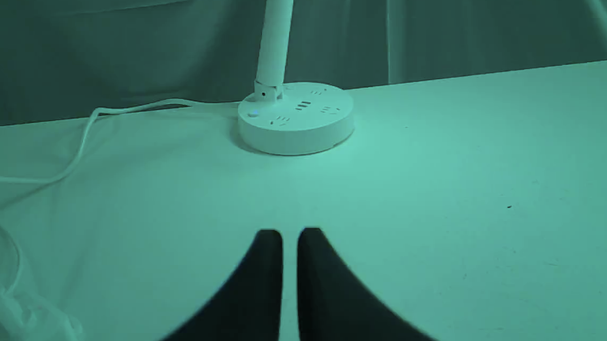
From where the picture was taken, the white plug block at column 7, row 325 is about 30 centimeters away.
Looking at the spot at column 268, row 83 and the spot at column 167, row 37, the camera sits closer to the spot at column 268, row 83.
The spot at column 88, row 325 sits 35 centimeters from the camera.
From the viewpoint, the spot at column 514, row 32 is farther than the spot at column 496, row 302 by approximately 101 centimeters.
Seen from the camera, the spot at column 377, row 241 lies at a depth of 42 centimeters.
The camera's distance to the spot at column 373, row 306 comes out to 8 centimeters.
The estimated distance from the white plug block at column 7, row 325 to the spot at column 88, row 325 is 6 centimeters.
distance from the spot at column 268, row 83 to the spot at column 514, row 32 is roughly 105 centimeters
